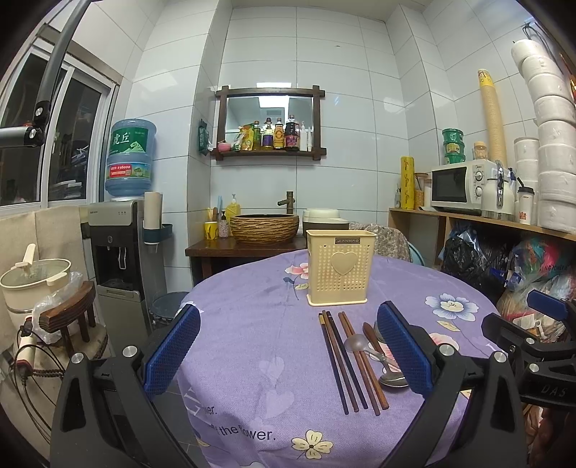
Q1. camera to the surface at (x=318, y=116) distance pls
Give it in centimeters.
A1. 135.0

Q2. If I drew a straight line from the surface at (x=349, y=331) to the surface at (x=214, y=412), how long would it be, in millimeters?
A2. 252

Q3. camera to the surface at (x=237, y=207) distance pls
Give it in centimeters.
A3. 140.5

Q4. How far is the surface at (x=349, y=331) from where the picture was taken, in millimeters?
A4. 346

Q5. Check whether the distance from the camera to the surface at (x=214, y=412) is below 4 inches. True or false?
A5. false

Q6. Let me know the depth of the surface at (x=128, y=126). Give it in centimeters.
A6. 72.2

